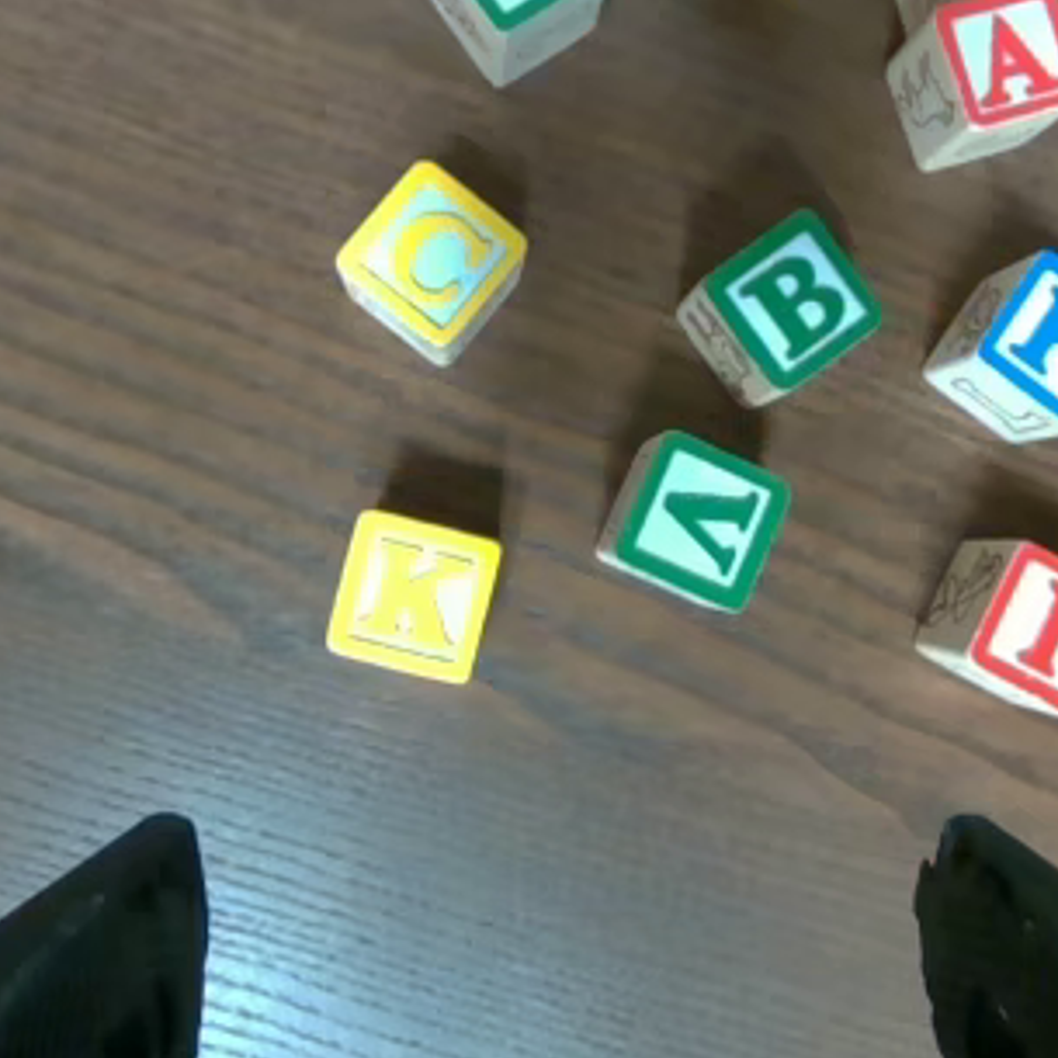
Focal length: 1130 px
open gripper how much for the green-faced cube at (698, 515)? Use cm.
around 3.3 cm

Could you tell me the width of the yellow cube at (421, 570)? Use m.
around 0.029 m

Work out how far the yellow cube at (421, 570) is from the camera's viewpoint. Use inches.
around 9.1 in

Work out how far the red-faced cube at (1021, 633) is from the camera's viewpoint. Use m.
around 0.241 m

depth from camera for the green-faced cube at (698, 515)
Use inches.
around 9.3 in

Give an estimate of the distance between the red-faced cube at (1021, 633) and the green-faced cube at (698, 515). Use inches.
around 2.9 in

